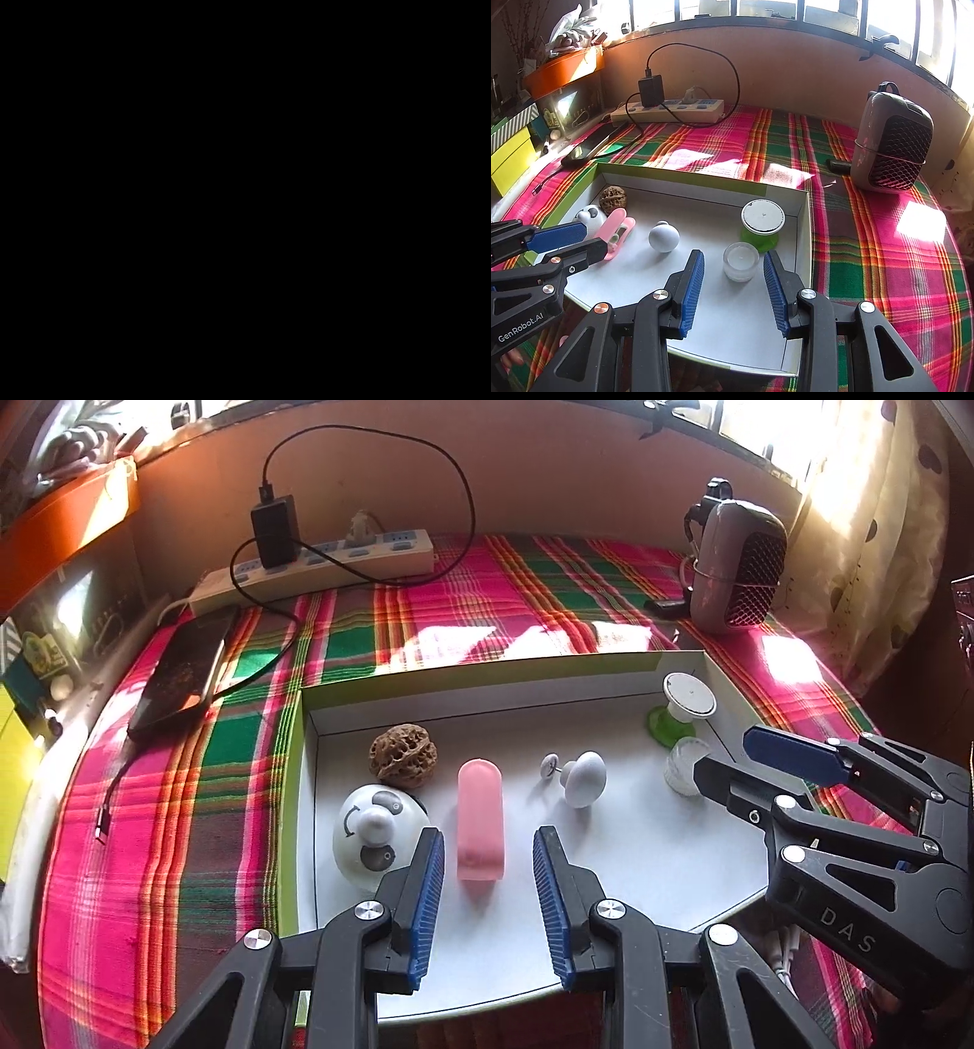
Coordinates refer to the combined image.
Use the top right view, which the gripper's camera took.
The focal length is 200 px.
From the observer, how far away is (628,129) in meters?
0.36

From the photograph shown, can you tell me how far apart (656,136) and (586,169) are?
134mm

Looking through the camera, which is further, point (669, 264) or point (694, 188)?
point (694, 188)

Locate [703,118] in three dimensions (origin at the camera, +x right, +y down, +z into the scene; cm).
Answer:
(-5.4, -14.5, 35.3)

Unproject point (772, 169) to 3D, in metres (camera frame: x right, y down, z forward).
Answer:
(0.050, -0.034, 0.250)

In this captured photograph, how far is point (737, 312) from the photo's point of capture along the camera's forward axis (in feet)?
0.43

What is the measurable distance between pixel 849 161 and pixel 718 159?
0.21 meters

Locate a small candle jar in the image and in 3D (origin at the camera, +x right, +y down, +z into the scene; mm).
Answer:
(740, 261), at (6, 48, 143)

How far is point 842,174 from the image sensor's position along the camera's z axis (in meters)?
0.26

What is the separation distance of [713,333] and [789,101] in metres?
0.45

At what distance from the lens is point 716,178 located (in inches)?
7.27

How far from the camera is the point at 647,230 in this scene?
18.1 cm

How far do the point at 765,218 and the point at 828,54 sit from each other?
0.39 meters

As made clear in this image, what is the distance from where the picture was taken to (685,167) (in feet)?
0.84

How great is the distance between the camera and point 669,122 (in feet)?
1.21

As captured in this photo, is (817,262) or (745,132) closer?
(817,262)

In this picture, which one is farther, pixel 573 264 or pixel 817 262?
pixel 817 262

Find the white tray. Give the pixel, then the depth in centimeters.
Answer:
[804,248], 14.4 centimeters

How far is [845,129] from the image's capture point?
38.2 centimetres
